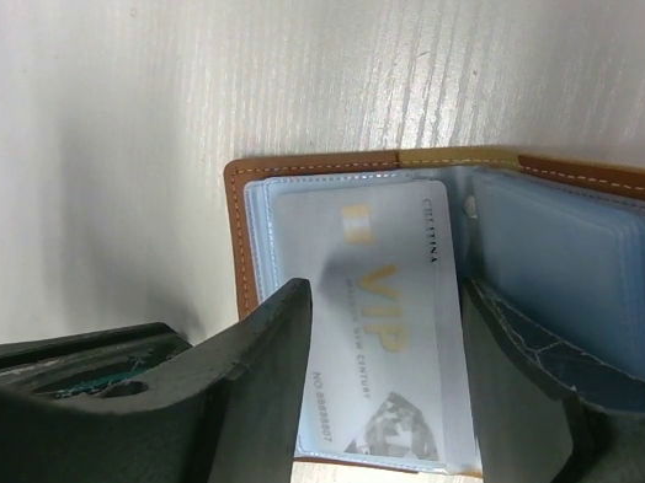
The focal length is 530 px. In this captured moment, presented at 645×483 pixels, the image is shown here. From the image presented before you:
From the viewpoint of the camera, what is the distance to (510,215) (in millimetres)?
123

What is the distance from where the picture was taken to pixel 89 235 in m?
0.22

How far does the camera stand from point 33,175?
0.730 feet

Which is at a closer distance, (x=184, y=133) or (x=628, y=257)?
(x=628, y=257)

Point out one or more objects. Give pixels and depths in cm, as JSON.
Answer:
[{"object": "silver VIP credit card", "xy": [363, 240], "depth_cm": 14.9}]

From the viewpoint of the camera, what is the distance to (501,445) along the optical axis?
0.299 feet

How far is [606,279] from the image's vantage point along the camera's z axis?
0.10 m

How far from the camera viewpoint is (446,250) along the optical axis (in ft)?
0.46

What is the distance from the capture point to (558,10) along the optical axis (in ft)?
0.40

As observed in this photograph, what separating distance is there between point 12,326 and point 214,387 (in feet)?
0.71

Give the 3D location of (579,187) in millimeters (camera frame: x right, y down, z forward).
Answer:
(59, -13, 116)

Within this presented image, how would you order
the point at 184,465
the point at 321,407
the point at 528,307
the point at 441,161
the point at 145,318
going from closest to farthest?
1. the point at 184,465
2. the point at 528,307
3. the point at 441,161
4. the point at 321,407
5. the point at 145,318

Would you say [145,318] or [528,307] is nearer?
[528,307]

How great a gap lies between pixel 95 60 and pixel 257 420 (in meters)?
0.15

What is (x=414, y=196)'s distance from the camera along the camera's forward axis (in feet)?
0.46

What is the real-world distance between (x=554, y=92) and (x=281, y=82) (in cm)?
7.9

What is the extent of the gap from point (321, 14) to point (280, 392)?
0.341 feet

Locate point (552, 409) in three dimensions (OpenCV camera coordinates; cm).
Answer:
(2.8, 2.0, 6.2)
